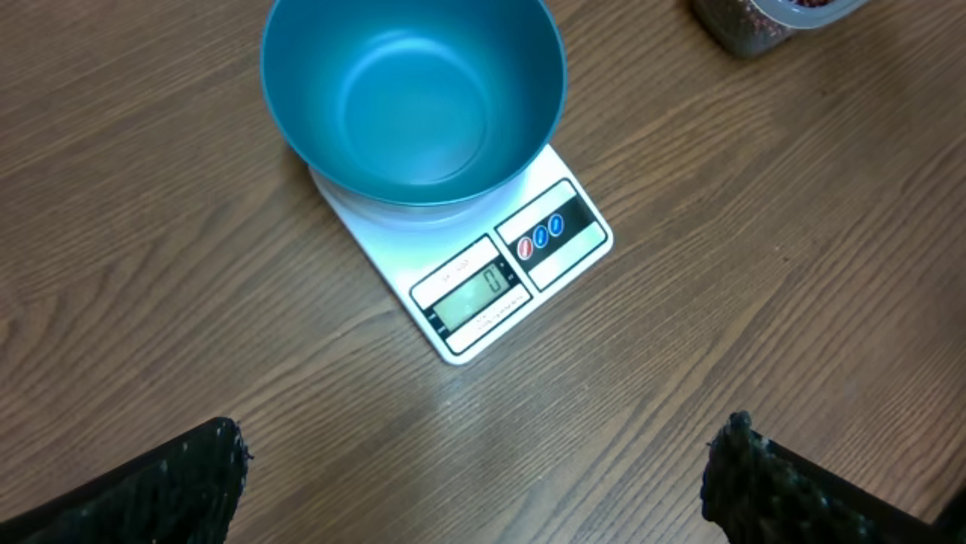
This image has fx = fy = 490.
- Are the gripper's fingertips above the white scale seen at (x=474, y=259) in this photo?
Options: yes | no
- no
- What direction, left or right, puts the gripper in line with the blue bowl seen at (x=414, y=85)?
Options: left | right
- left
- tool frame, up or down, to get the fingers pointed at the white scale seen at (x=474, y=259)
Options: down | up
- down
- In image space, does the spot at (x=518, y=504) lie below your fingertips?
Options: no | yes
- yes
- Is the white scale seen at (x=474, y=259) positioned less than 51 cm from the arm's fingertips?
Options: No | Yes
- Yes
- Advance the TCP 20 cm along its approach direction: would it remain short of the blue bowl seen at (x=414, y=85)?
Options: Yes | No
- Yes
